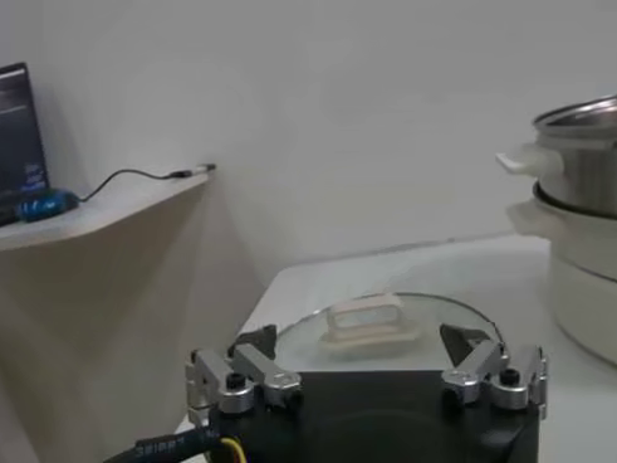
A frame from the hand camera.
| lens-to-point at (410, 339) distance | 43.1 centimeters. |
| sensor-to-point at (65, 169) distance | 85.4 centimeters. |
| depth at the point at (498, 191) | 69.6 centimeters. |
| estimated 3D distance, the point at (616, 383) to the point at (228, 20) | 73.6 centimeters. |
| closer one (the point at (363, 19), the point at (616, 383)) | The point at (616, 383). |
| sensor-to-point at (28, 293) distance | 95.6 centimeters. |
